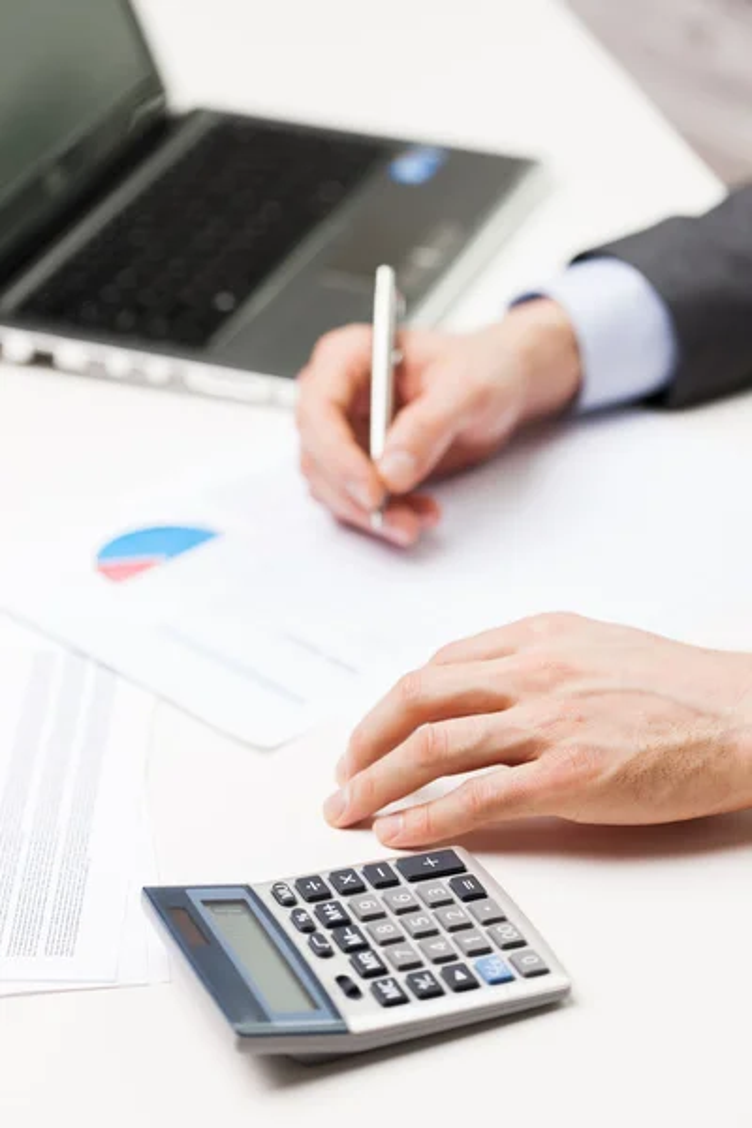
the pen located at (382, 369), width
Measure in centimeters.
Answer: I'd say 1.0cm.
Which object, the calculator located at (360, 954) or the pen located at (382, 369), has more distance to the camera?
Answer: The pen is more distant.
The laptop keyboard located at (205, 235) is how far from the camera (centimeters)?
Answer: That's 124.6cm.
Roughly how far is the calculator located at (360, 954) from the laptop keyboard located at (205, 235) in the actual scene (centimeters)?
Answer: My estimate is 51.8cm.
